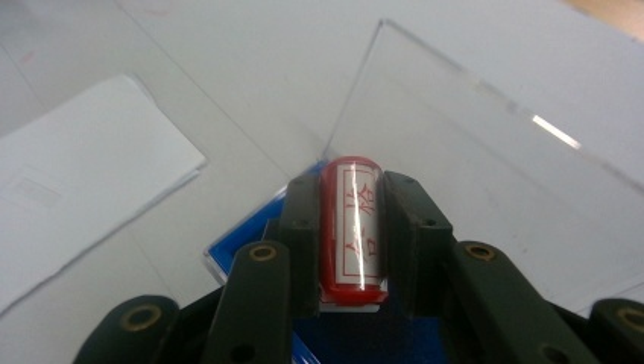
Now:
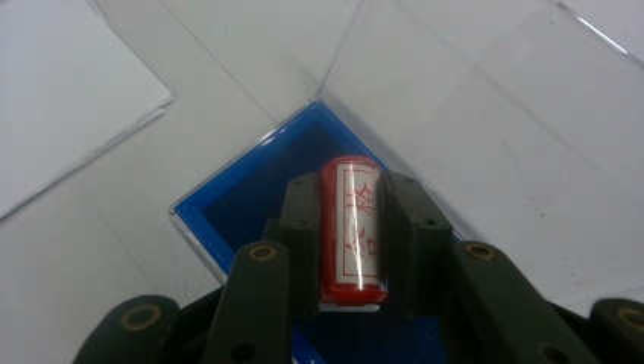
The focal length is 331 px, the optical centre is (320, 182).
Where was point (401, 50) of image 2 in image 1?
[393, 115]
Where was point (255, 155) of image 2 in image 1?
[274, 206]
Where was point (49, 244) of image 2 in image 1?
[105, 284]
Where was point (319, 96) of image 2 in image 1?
[325, 155]
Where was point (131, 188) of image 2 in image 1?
[172, 236]
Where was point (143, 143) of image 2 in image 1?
[182, 198]
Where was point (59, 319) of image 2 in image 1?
hidden
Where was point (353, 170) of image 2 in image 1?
moved
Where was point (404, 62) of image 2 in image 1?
[396, 125]
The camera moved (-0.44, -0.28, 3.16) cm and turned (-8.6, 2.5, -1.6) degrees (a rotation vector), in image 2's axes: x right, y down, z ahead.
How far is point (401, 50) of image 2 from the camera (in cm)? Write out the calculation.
Match in image 1: (393, 115)
Lens distortion: small
Without the rotation = (393, 115) rotated by (8.6, -2.5, 1.6) degrees = (383, 64)
Shift in x = 383 - 401 = -18 px
Pixels from centre = 383 - 320 = 63 px
Depth = (focal length × move right - pixels from centre × move ahead) / shift = (331 × (-0.44) - 63 × 3.16) / (-18) = (-145.64 - 199.08) / (-18) = -344.72 / (-18) = 19.2 cm
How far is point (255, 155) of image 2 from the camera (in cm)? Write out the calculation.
Match in image 1: (274, 206)
Lens distortion: small
Without the rotation = (274, 206) rotated by (8.6, -2.5, 1.6) degrees = (259, 155)
Shift in x = 259 - 255 = 4 px, too small to triangulate
Depth by eye ≈ 14.7 cm
